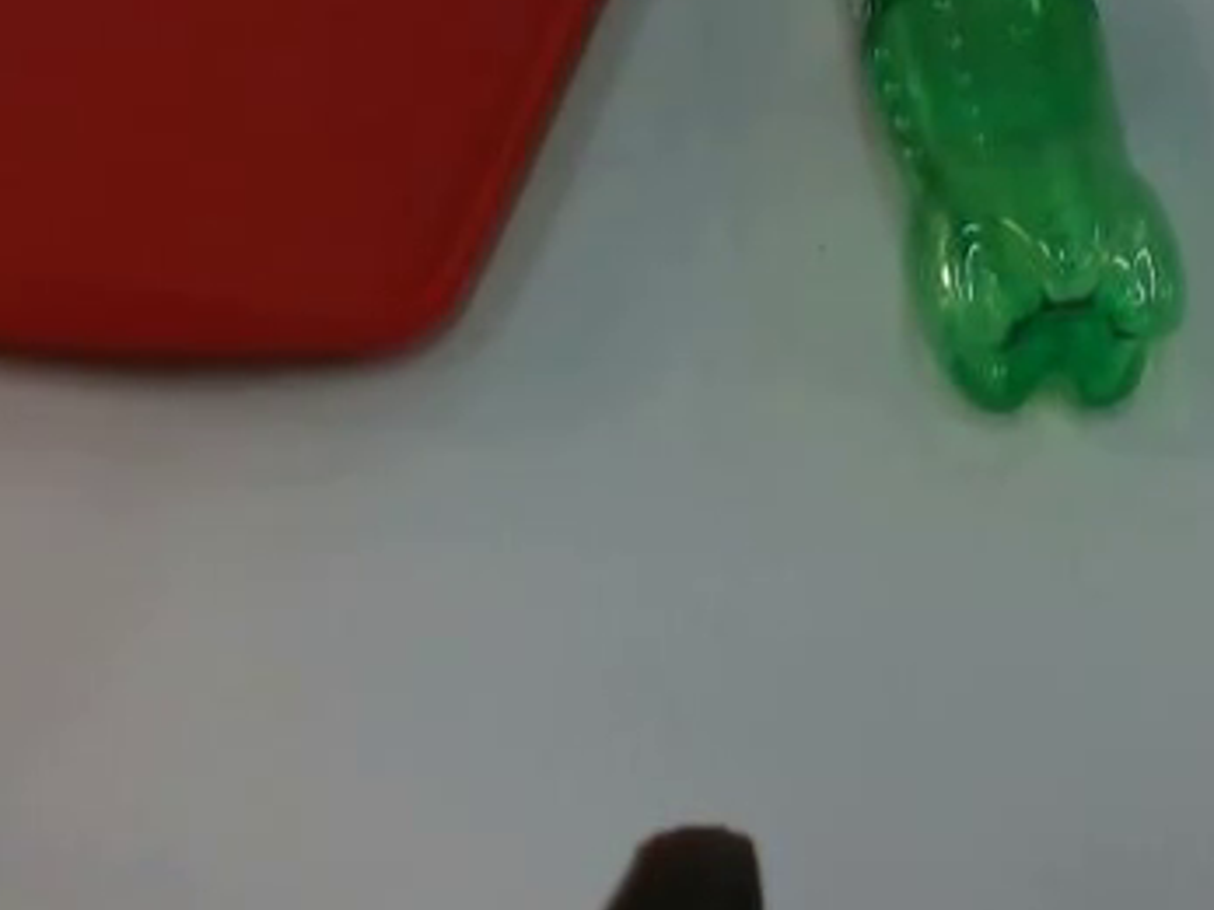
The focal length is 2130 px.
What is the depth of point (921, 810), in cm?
43.0
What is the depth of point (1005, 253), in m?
0.467
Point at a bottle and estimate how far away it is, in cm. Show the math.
Position in the image: (1044, 257)
Edge pixels: (875, 93), (1098, 19)
Span in pixels = sqrt((1098 - 875)^2 + (93 - 19)^2) = 235 px
Physical span ≈ 5.6 cm
Depth = focal length * physical span / span in pixels = 2130 * 5.6 / 235 = 50.8 cm
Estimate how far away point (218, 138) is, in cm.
55.7
